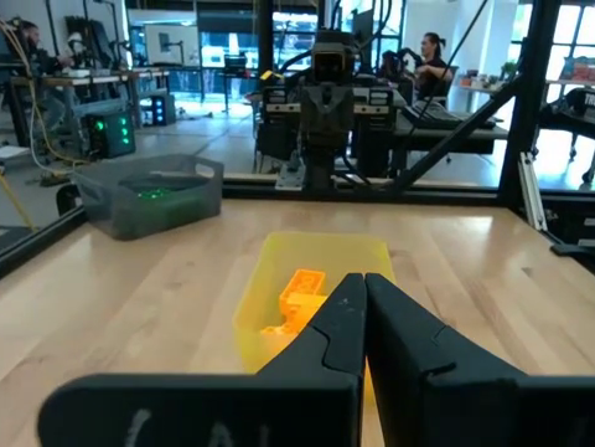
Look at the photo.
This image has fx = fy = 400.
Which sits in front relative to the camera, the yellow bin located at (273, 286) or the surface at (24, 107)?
yellow bin located at (273, 286)

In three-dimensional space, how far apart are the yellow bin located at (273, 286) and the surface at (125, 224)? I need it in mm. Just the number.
249

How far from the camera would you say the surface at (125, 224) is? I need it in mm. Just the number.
561

